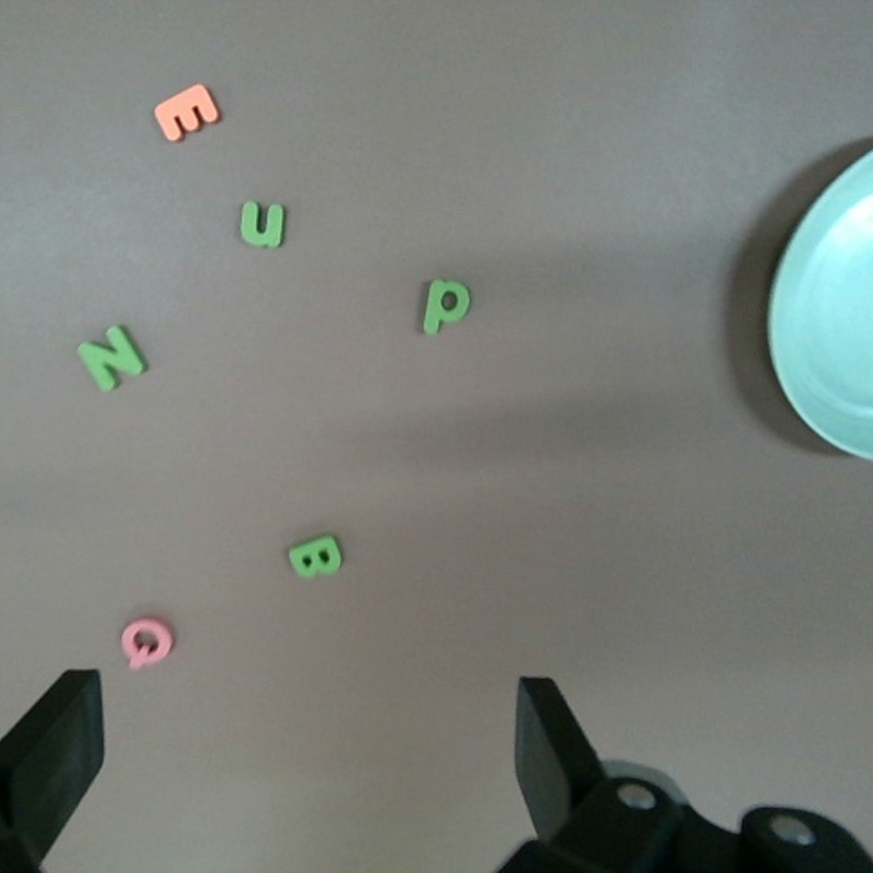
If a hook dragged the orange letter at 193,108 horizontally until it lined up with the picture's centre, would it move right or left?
right
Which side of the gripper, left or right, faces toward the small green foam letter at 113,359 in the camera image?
left
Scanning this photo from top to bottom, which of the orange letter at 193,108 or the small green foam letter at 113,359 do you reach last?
the small green foam letter
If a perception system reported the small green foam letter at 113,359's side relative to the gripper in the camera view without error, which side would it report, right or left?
left
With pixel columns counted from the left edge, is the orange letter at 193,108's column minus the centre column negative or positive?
negative
